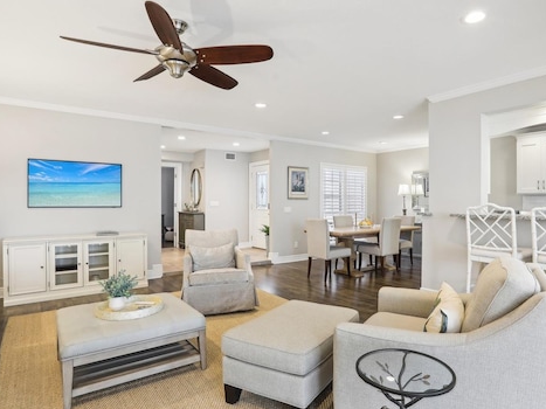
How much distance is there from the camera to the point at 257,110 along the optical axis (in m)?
4.98

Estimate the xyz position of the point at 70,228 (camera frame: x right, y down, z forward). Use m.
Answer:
(-2.76, 0.34, 5.08)

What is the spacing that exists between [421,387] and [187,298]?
276 cm

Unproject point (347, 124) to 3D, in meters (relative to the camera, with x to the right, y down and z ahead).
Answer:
(1.28, -1.35, 5.75)

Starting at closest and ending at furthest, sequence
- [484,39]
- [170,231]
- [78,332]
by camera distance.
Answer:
1. [78,332]
2. [484,39]
3. [170,231]

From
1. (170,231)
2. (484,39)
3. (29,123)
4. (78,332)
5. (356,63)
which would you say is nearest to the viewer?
(78,332)

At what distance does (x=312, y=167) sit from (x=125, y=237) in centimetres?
399

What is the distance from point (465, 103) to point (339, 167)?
423 centimetres

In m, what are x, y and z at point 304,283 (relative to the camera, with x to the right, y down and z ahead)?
(0.49, 1.18, 5.13)

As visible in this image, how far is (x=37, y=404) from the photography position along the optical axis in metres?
2.22

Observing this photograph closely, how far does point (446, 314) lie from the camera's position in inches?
61.8

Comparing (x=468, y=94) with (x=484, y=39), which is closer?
(x=484, y=39)

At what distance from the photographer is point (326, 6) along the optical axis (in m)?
2.31

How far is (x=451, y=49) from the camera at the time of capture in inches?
112

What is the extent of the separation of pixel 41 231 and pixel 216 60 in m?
3.87

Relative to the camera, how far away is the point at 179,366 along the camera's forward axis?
250 centimetres

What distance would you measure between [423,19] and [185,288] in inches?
127

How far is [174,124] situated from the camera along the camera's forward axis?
5681 millimetres

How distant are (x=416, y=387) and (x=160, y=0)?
8.67ft

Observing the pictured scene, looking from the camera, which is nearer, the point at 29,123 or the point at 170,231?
the point at 29,123

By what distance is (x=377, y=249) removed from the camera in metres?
5.48

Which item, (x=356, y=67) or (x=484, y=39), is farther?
(x=356, y=67)

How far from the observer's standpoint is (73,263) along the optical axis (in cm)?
473
